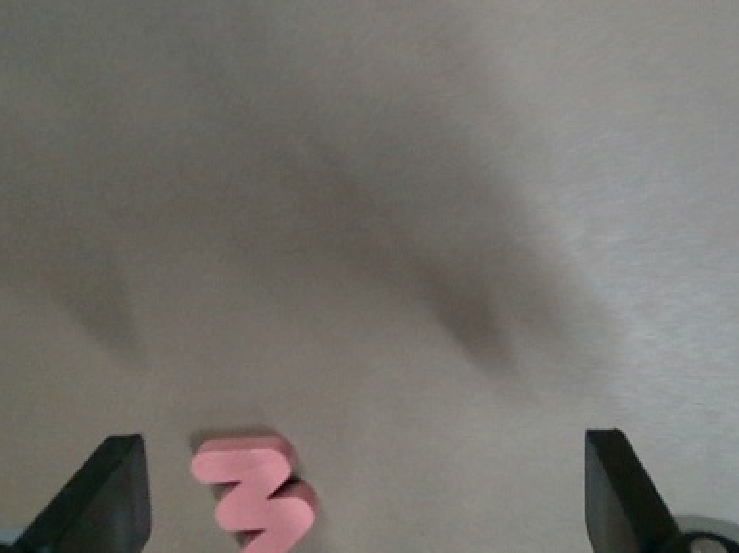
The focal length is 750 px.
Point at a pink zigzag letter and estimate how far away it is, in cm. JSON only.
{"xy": [256, 496], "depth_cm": 18.6}
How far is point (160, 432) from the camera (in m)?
0.195
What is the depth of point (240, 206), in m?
0.190
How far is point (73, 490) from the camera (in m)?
0.124
